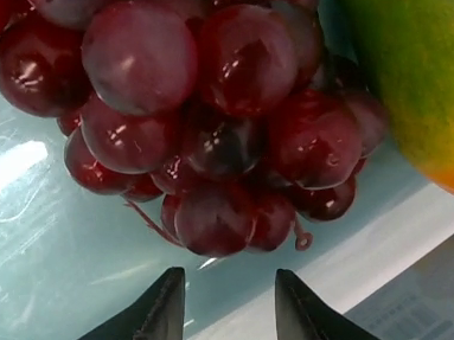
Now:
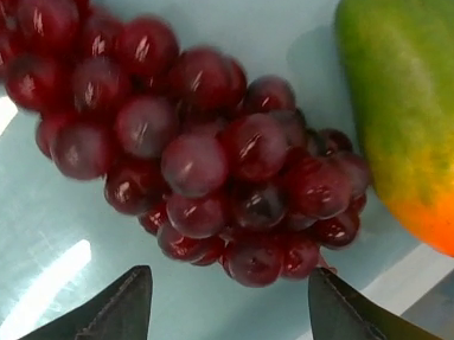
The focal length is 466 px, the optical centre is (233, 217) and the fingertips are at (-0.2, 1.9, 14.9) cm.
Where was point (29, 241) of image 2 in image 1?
out of view
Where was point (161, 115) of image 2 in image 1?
out of view
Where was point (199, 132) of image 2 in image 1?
[160, 4]
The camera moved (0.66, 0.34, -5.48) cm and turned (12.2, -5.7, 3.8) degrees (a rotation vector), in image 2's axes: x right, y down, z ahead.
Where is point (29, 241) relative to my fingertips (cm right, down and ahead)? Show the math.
In image 1: out of view, so can't triangulate
Estimated depth ≈ 19.9 cm
Right of the camera = (x - centre x) * depth / focal length = (29 - 233) * 19.9 / 466 = -8.7 cm
Down from the camera = (y - centre y) * depth / focal length = (241 - 217) * 19.9 / 466 = 1.0 cm
Offset = (right, down, depth) - fingertips = (-8.7, 1.0, 19.9) - (-0.2, 1.9, 14.9) = (-8.5, -0.9, 5.0) cm
Between the fingers? no
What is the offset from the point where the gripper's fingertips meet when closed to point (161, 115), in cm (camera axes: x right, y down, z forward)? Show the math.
In image 1: out of view, so can't triangulate
Estimated depth ≈ 14.2 cm
Right of the camera = (x - centre x) * depth / focal length = (161 - 233) * 14.2 / 466 = -2.2 cm
Down from the camera = (y - centre y) * depth / focal length = (115 - 217) * 14.2 / 466 = -3.1 cm
Offset = (right, down, depth) - fingertips = (-2.2, -3.1, 14.2) - (-0.2, 1.9, 14.9) = (-2.0, -5.0, -0.7) cm
Between the fingers? no
